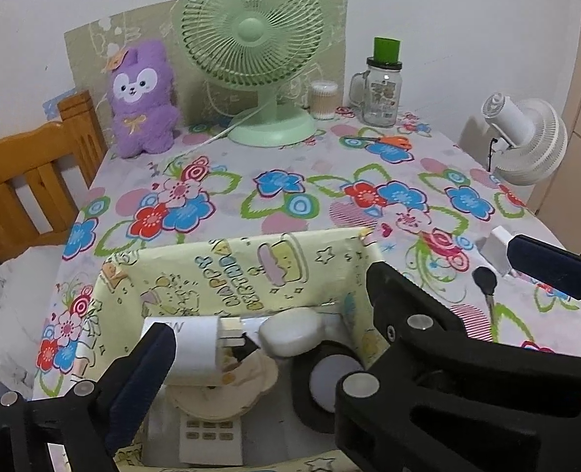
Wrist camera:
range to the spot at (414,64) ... 627 millimetres.
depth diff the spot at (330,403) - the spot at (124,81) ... -257 millimetres.
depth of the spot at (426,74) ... 652 millimetres.
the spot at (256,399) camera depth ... 178 millimetres.
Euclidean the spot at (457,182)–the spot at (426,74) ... 415 millimetres.
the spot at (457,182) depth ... 428 millimetres.
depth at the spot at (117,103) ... 445 millimetres.
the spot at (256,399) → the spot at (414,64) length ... 780 millimetres.
